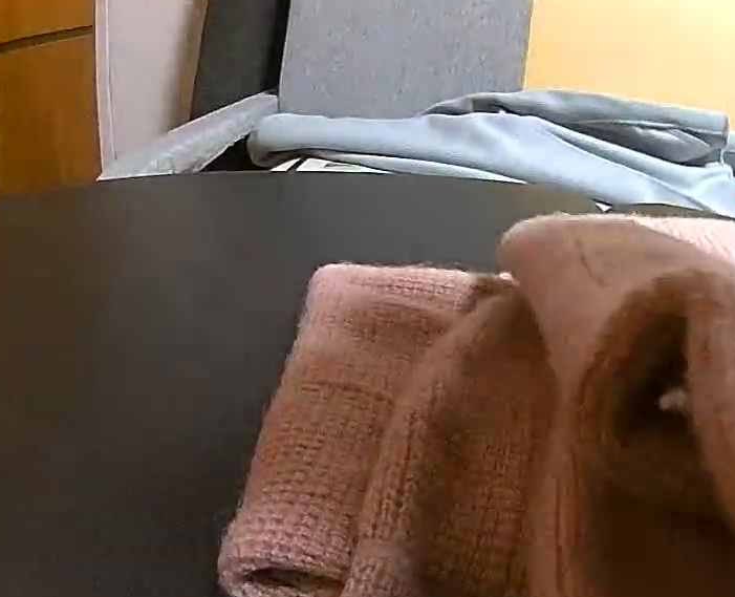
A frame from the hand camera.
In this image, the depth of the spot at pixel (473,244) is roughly thirty-five centimetres.
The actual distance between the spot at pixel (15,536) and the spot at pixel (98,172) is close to one hundred thirty-seven centimetres.
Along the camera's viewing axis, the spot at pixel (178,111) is one hundred thirty-five centimetres out.
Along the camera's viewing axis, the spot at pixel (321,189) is forty-five centimetres out.
